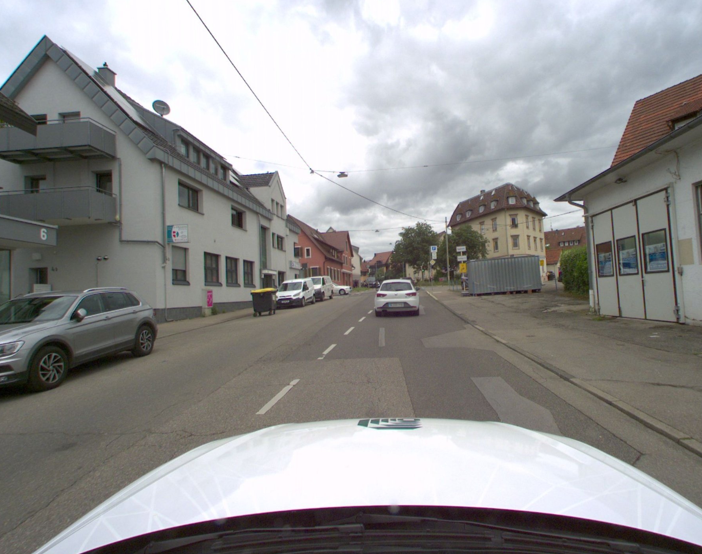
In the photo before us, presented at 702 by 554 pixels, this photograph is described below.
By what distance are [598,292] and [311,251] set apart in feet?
132

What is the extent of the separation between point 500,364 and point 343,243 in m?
54.2

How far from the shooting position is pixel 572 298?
17495mm

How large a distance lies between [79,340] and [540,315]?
1234cm

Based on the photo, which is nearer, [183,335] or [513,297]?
[183,335]

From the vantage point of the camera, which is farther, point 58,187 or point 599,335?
point 58,187

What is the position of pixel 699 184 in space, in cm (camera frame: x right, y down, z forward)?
(769, -201, 775)

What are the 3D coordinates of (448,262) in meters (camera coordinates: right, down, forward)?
(13.40, -2.02, 50.73)

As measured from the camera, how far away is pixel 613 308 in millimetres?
10965

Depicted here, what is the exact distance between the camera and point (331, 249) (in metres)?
53.4

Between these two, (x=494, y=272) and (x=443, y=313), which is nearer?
(x=443, y=313)

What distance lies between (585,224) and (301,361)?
10.5 metres

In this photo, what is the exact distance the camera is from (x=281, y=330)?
40.6 ft

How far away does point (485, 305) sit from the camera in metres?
16.6

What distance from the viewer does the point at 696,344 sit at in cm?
639

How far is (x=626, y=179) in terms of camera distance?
10180 mm

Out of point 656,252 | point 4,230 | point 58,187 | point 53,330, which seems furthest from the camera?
point 58,187

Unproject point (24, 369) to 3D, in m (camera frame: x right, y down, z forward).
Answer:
(-4.92, 1.38, 6.29)

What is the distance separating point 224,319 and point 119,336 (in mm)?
10113

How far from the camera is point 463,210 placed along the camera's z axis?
70133mm

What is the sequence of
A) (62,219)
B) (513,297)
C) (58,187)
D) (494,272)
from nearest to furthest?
(62,219)
(58,187)
(513,297)
(494,272)

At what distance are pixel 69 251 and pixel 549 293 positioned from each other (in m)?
24.0

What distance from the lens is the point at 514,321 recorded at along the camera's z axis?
37.8 ft
